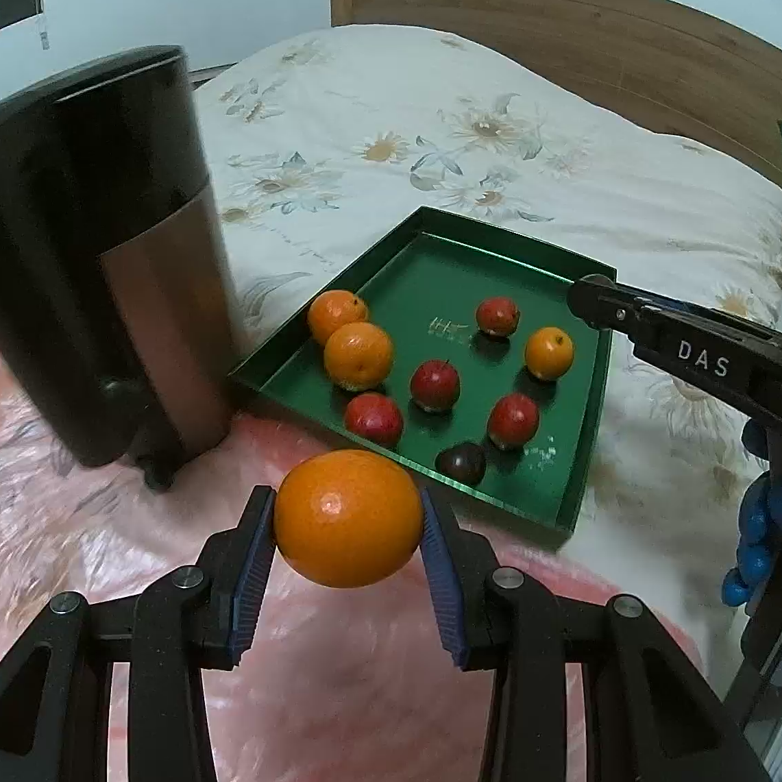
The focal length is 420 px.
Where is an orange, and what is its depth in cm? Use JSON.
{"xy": [347, 509], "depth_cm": 9.9}
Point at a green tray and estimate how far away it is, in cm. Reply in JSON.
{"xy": [423, 280], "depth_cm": 37.5}
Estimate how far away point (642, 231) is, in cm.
42.3
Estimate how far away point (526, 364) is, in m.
0.282
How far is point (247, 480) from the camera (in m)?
0.238
